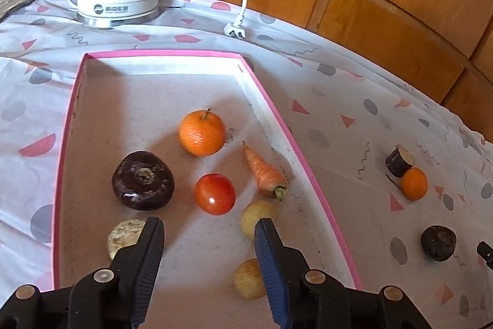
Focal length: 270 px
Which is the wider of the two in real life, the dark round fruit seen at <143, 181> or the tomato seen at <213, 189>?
dark round fruit
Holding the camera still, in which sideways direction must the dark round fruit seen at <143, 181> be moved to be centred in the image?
right
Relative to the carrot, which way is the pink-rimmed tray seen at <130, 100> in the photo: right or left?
left
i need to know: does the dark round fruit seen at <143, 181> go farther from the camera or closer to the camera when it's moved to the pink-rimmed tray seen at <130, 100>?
farther
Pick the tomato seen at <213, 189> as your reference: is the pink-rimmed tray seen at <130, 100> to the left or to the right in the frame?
left
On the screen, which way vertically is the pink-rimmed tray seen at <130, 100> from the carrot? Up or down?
up
